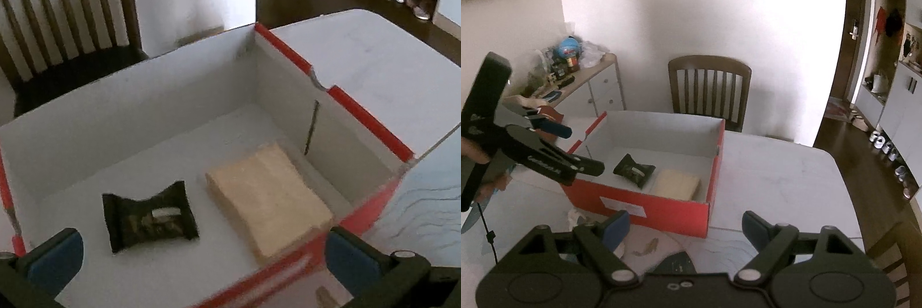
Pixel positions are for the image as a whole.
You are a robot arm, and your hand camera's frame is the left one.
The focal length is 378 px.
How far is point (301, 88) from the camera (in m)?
0.342
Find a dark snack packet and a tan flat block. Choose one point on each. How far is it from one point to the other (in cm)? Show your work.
Dark snack packet: pixel (149, 216), depth ≈ 32.1 cm
Tan flat block: pixel (272, 196), depth ≈ 32.8 cm
Offset across the image ≈ 10.9 cm
Depth offset = 32.8 - 32.1 = 0.7 cm
Total distance = sqrt(offset across the image^2 + depth offset^2) = sqrt(10.9^2 + 0.7^2) = 10.9 cm
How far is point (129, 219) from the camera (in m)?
0.320
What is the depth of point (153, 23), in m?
1.223
